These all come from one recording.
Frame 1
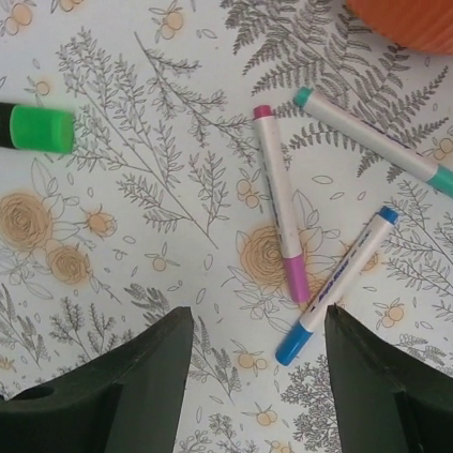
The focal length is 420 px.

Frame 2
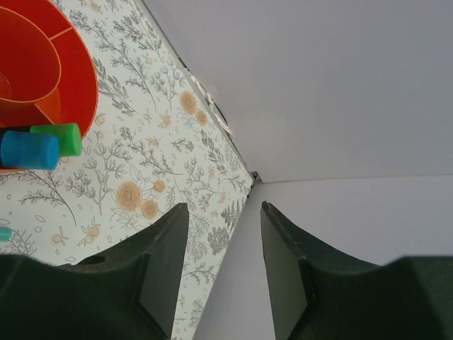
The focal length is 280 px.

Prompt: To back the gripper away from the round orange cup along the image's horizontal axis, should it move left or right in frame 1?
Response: left

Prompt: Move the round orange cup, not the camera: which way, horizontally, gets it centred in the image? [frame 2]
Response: right

